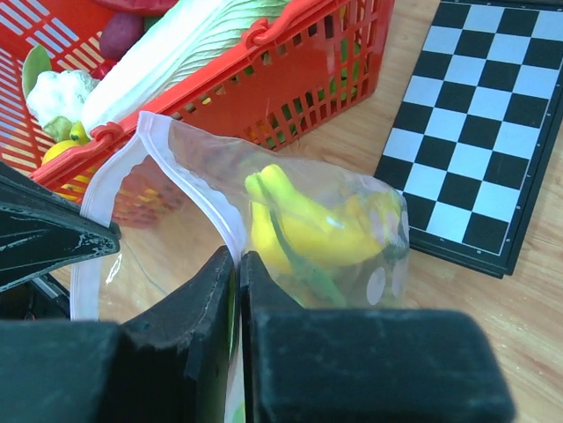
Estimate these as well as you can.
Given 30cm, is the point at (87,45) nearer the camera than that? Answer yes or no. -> no
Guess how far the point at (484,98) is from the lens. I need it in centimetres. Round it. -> 44
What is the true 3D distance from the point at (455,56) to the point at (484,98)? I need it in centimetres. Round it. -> 6
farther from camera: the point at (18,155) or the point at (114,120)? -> point at (18,155)
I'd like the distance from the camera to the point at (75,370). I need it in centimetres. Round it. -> 3
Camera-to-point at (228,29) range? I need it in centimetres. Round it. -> 30
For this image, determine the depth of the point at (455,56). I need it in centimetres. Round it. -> 46
